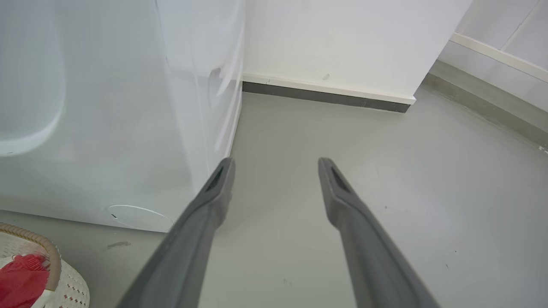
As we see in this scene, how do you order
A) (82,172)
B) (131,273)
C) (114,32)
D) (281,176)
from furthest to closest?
(281,176)
(131,273)
(82,172)
(114,32)

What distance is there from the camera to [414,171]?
2.165ft

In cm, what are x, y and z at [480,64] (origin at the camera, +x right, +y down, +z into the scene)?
(113.6, -48.0, 110.1)

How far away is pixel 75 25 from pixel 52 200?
35.5 cm

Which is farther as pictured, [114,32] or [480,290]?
[480,290]

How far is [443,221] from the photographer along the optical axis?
1.775ft

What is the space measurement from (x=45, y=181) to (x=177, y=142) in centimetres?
25.1

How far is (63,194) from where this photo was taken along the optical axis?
327 mm

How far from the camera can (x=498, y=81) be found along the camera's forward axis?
3.530ft

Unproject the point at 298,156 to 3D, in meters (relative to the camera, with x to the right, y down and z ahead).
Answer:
(0.077, 0.015, 0.653)

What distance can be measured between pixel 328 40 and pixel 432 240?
655 millimetres

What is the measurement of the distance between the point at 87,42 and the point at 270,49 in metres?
0.657

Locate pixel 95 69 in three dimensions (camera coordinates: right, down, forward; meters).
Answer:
(-0.147, -0.069, 0.169)

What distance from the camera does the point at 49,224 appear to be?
41.7cm

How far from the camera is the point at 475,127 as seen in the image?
87.2 centimetres

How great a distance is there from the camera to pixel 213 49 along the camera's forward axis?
1.051ft

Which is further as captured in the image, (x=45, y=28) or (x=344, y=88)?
(x=344, y=88)

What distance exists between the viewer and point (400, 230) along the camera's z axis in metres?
0.511

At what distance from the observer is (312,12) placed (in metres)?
0.649

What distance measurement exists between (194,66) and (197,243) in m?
0.223

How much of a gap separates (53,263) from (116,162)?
6.08 inches

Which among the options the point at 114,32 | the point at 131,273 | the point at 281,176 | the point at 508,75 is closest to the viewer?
the point at 114,32
